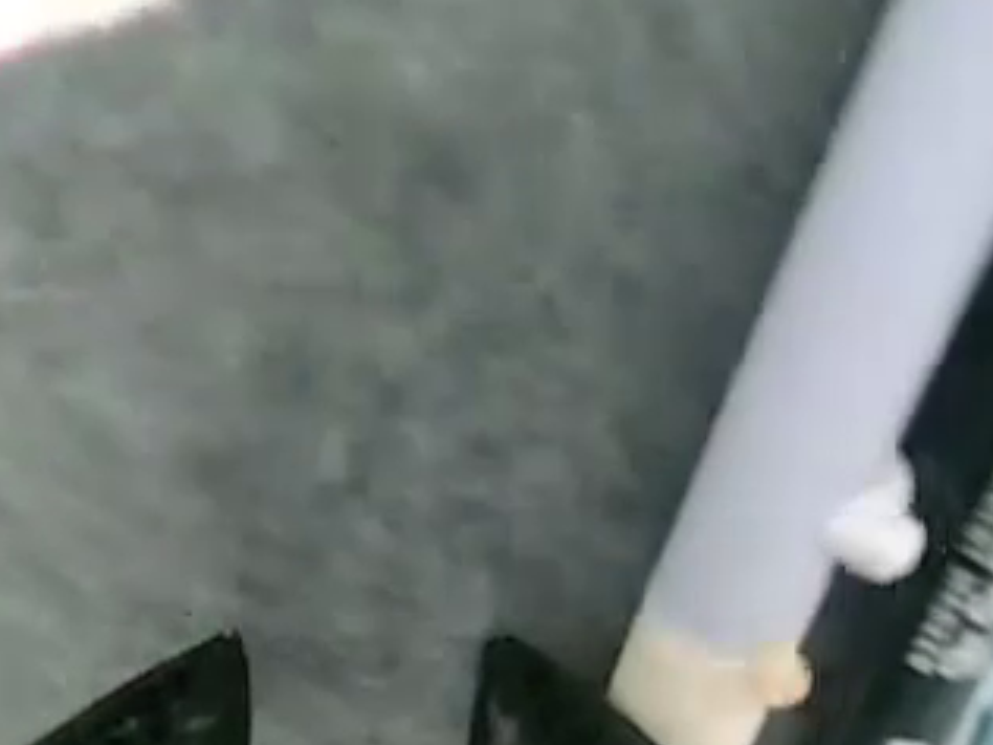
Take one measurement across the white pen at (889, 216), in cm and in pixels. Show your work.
Real size ≈ 1.2 cm
Opposite edges: (812, 185), (987, 256)
Apparent size = sqrt((987 - 812)^2 + (256 - 185)^2) = 189 px
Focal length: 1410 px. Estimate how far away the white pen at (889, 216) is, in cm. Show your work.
Depth = focal length * real size / apparent size = 1410 * 1.2 / 189 = 9.0 cm
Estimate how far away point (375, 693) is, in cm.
12.5
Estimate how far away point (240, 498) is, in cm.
11.7
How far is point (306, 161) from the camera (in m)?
0.104
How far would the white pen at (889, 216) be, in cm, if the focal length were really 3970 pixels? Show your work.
Depth = focal length * real size / apparent size = 3970 * 1.2 / 189 = 25.2 cm
